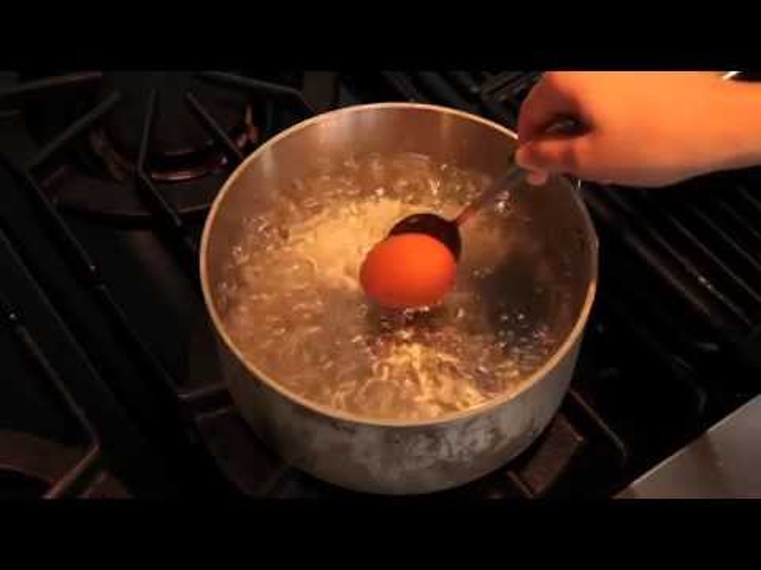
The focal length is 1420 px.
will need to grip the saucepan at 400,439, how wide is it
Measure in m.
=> Somewhere near 0.201m.
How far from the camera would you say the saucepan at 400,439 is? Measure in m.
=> I'd estimate 0.689m.
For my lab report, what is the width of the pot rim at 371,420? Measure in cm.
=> Approximately 19.4cm.
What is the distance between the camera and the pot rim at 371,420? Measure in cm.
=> 68.0cm, roughly.
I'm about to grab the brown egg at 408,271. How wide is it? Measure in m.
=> The brown egg at 408,271: about 0.040m.
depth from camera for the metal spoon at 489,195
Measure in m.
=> It's roughly 0.797m from the lens.
